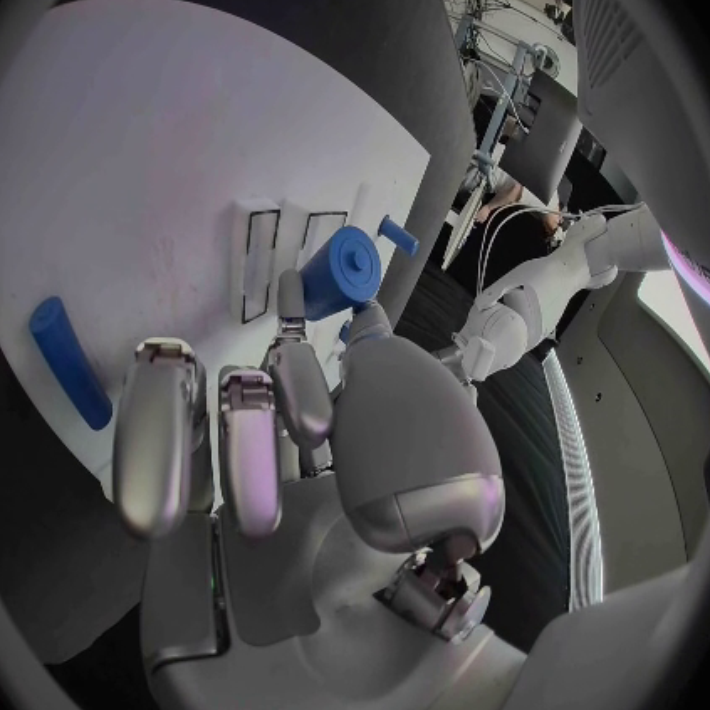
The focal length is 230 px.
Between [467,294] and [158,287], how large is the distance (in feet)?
8.73

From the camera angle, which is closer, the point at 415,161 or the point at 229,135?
the point at 229,135

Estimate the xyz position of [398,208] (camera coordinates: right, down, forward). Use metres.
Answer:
(0.057, -0.147, 0.260)

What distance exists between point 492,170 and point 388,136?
1.22m

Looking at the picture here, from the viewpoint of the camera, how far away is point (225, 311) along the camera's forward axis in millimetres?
120

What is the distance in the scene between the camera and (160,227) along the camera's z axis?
63 mm

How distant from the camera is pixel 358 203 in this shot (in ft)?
0.58

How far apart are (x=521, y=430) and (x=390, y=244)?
5.458 feet

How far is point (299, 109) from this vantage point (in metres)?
0.09

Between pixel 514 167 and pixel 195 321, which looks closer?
pixel 195 321

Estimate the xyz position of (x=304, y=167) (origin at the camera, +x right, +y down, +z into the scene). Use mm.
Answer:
(-28, -88, 112)

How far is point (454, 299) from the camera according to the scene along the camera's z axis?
206.3cm

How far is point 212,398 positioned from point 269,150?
138mm

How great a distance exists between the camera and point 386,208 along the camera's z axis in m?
0.23

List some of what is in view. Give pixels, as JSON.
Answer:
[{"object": "loose blue bar", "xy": [69, 363]}]

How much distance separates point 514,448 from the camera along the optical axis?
4.012 feet

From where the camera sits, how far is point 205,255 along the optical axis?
0.293 feet

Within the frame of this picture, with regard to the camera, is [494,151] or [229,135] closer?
[229,135]
